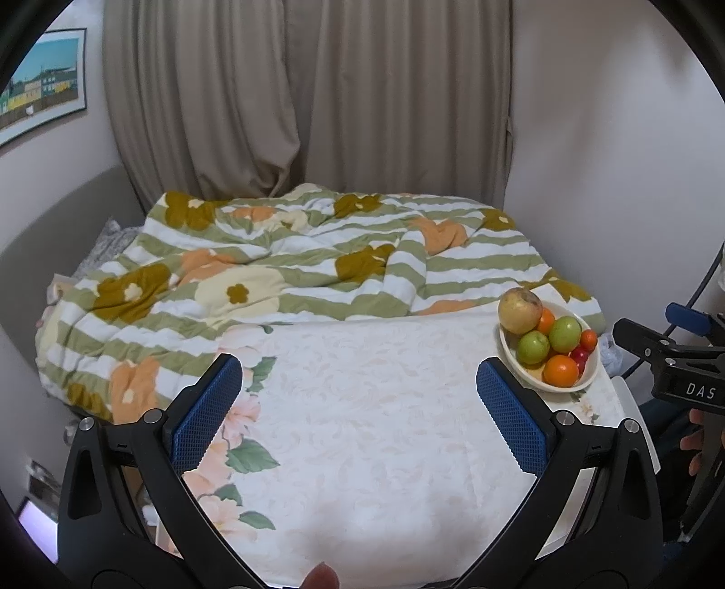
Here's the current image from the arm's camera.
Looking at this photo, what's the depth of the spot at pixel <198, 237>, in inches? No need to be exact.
36 in
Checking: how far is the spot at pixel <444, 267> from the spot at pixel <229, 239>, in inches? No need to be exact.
30 in
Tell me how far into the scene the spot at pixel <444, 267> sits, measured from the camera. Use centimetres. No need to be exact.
90 cm
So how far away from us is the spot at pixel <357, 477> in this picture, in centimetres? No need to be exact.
26 cm
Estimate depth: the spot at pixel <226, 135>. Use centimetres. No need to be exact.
110 cm
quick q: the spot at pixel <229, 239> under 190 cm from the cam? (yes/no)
yes
